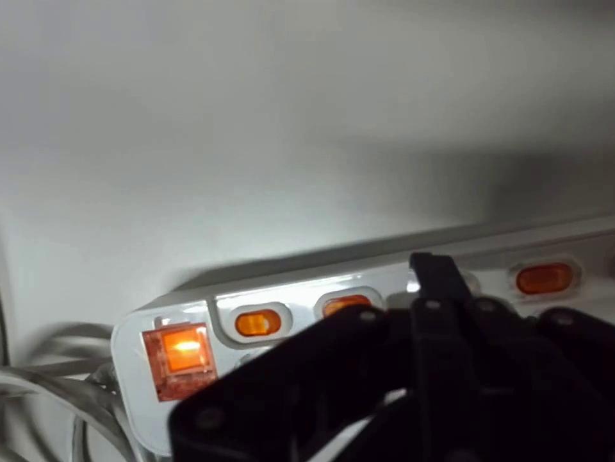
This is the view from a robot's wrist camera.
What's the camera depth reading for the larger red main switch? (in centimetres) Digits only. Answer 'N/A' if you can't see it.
21.9

